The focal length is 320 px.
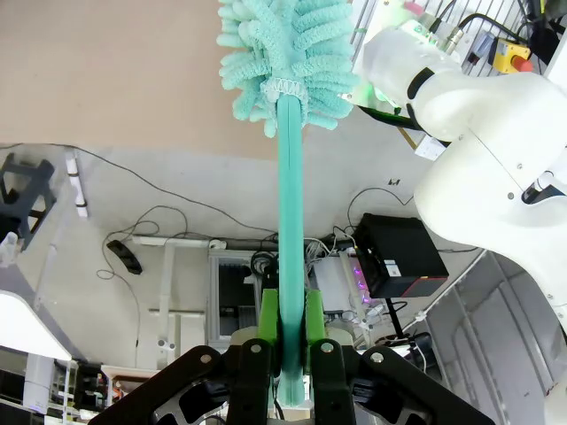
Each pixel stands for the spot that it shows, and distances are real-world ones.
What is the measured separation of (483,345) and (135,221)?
329.7cm

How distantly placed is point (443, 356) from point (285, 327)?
3.93m

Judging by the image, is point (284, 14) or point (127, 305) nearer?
point (284, 14)

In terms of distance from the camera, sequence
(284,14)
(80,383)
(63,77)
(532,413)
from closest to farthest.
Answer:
1. (284,14)
2. (63,77)
3. (532,413)
4. (80,383)

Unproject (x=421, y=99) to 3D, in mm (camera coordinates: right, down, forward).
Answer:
(193, -172, 418)

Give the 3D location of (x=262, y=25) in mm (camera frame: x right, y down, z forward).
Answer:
(-11, -81, 119)

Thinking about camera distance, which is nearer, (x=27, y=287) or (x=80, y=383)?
(x=27, y=287)

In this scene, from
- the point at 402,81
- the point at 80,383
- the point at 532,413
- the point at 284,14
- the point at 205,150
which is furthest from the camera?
the point at 80,383

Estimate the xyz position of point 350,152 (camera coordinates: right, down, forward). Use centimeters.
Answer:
(33.1, -34.5, 165.9)

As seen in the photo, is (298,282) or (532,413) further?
(532,413)

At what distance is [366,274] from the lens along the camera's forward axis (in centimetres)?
196.4

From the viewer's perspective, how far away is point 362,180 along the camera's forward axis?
1813 millimetres

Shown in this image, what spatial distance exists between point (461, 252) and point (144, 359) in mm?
3721

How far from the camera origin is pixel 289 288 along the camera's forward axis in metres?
0.12

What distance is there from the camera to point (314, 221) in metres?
2.01

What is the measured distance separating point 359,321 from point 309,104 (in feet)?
6.30

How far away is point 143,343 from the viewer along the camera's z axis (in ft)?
10.09

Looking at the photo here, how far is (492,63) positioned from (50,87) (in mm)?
878

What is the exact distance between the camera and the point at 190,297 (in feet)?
7.99

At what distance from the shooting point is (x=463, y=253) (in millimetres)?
2715

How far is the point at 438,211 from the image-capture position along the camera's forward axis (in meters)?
0.36

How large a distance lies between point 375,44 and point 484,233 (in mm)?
401

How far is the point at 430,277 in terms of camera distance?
179.3 cm
